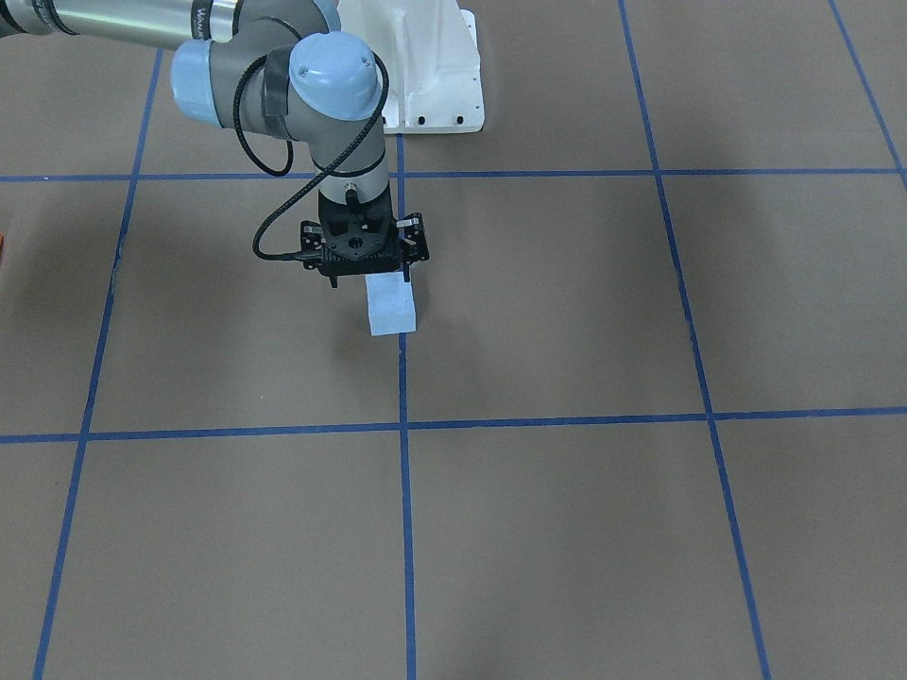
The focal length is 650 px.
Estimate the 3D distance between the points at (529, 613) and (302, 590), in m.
0.262
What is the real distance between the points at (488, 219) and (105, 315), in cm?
55.0
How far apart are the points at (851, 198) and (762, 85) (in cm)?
25.5
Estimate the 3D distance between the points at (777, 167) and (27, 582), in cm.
117.9
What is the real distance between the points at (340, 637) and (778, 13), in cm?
126.6
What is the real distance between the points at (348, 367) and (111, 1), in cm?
48.7
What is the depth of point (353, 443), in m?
0.821
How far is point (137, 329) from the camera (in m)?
0.875
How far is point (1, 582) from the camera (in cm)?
73.3
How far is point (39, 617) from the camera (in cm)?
72.5
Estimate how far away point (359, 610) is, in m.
0.742
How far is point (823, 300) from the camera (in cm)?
93.8
